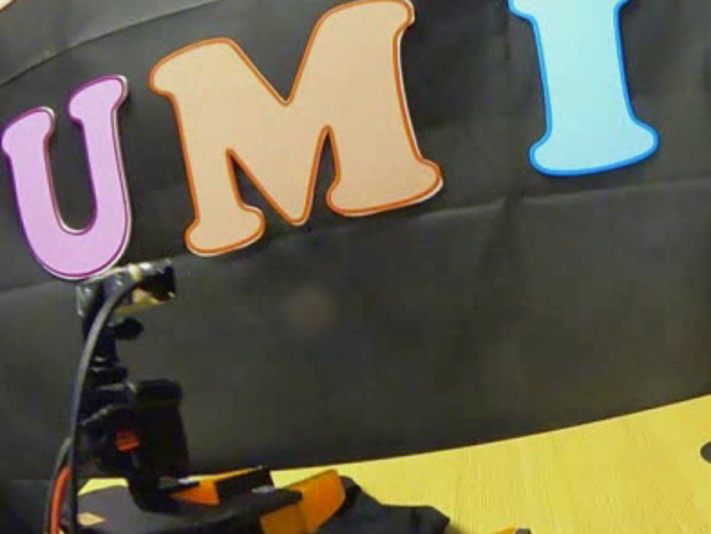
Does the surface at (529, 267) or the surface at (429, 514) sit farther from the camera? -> surface at (529, 267)
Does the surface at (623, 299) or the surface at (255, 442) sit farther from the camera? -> surface at (255, 442)
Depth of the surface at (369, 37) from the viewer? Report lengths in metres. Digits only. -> 0.727
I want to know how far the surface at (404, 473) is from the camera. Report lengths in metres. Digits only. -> 0.718
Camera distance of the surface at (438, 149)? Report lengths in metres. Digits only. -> 0.732
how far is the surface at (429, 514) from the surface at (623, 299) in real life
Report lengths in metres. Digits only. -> 0.403
